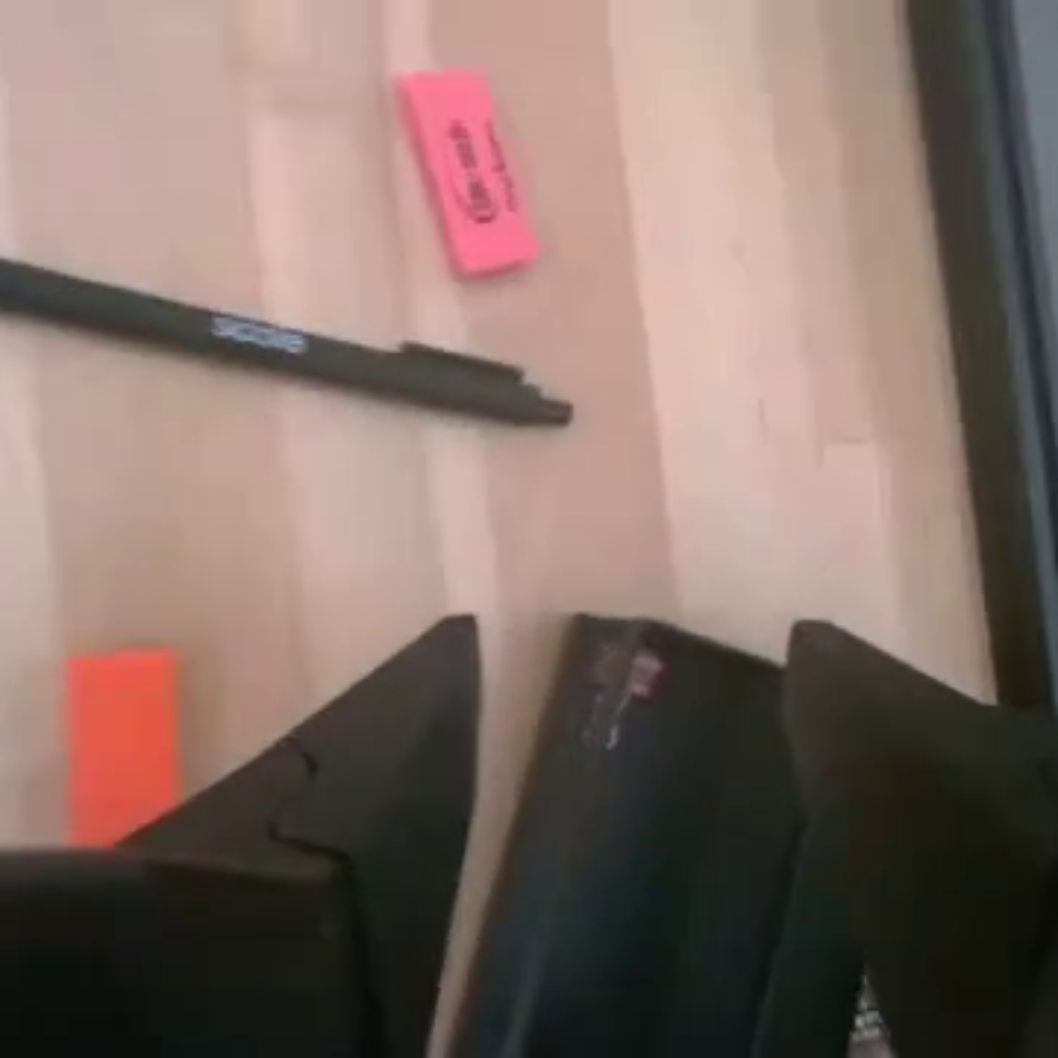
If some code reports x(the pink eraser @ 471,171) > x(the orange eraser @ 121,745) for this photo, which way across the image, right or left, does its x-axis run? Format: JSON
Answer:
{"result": "right"}
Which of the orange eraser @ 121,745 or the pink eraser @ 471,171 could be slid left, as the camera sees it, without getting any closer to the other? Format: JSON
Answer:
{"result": "the orange eraser"}
